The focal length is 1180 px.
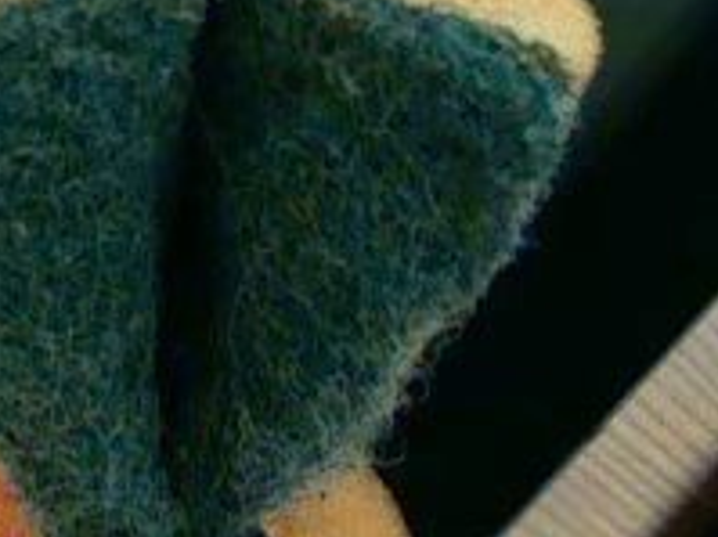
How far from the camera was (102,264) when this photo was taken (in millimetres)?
70

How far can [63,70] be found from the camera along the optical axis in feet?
0.217

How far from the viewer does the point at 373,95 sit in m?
0.073

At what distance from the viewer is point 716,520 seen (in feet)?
0.906

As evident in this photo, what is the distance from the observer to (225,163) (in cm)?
7.5

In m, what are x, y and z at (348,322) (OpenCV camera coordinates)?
(-0.001, 0.003, 0.076)

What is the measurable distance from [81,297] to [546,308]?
14.7cm

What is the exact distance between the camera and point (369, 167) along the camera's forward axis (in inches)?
2.91

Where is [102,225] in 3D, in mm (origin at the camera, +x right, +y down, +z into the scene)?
(-16, -3, 70)

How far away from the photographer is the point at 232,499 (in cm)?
7.9

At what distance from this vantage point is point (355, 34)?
0.235 ft

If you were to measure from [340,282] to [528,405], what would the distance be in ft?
0.429

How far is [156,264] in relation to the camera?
0.245 ft

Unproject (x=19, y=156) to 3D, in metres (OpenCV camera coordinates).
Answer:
(-0.020, -0.006, 0.066)
